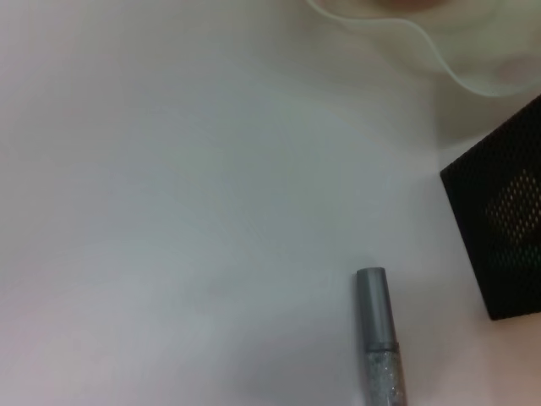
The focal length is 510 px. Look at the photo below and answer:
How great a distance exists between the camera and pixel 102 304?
198 millimetres

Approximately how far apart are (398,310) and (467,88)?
4.60 inches

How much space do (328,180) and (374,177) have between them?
22mm

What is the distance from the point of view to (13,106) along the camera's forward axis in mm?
217

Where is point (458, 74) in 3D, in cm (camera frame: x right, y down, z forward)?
(9.1, -6.5, 25.7)

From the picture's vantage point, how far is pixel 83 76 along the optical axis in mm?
226

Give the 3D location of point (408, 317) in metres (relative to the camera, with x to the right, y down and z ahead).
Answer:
(0.056, 0.048, 0.217)

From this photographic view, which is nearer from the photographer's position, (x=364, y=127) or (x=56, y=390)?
(x=56, y=390)

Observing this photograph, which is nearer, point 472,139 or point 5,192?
point 5,192

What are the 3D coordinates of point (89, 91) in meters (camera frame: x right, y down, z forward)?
(-0.081, -0.049, 0.224)

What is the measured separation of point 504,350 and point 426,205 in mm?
69

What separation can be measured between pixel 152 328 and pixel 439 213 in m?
0.135

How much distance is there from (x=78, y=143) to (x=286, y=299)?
10.9 centimetres

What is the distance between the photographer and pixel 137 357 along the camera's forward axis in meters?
0.195

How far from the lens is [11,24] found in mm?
228

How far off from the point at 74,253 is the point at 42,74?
0.267ft

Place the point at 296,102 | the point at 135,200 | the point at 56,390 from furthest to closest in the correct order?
the point at 296,102, the point at 135,200, the point at 56,390

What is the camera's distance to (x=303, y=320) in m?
0.209

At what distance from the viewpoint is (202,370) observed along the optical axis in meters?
0.197

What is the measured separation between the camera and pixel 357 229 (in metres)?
0.226

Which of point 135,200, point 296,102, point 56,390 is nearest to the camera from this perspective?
point 56,390

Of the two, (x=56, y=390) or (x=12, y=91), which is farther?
(x=12, y=91)

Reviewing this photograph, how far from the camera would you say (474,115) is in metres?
0.255
